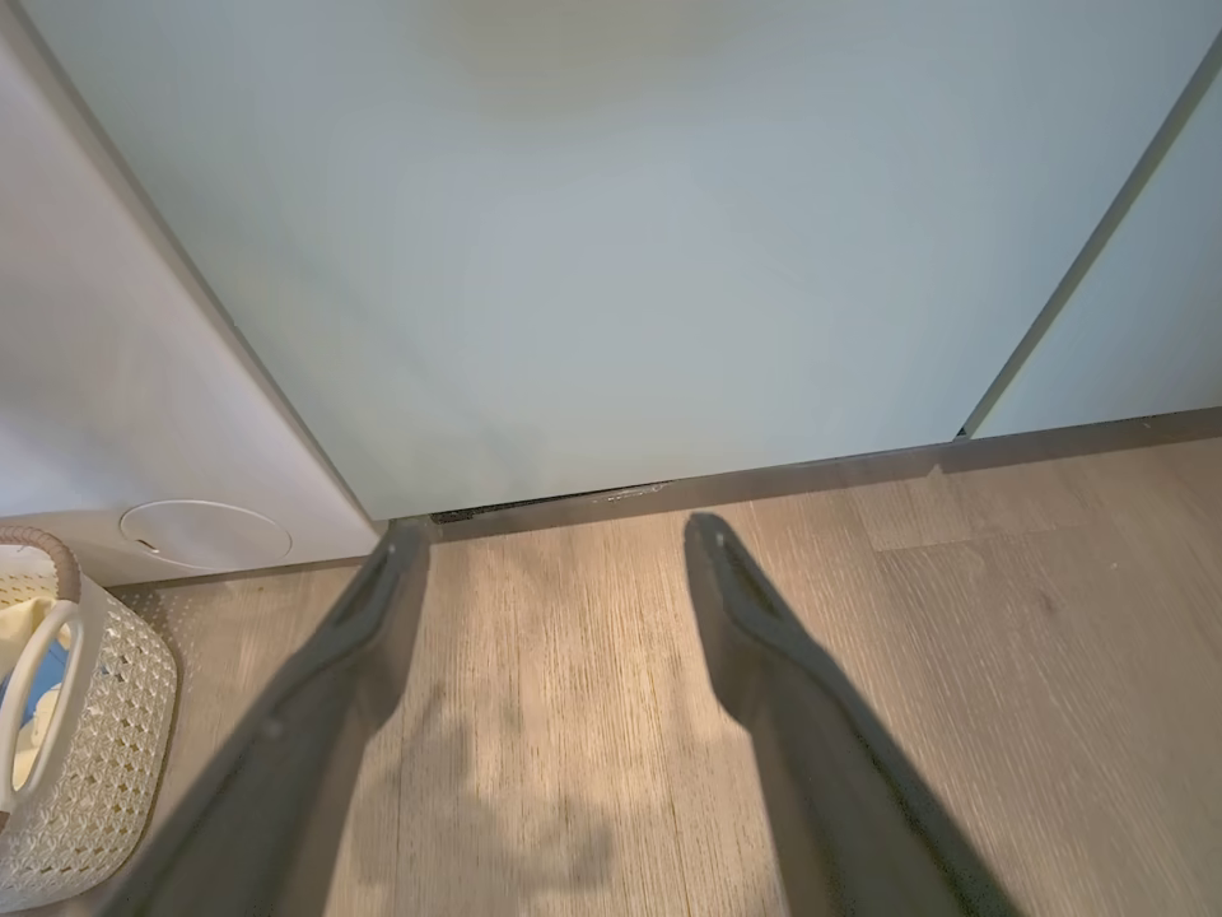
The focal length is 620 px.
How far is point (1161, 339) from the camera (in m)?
0.348
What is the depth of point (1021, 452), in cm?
50.6
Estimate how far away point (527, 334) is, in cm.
29.9
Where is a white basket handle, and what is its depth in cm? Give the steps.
Position in the image: (8, 794)
Endpoints: (1, 811), (69, 600)
Size in pixels = sqrt((69 - 1)**2 + (811 - 600)**2) = 222 px
Actual size ~ 10.9 cm
Depth = focal length * actual size / size in pixels = 620 * 10.9 / 222 = 30.4 cm
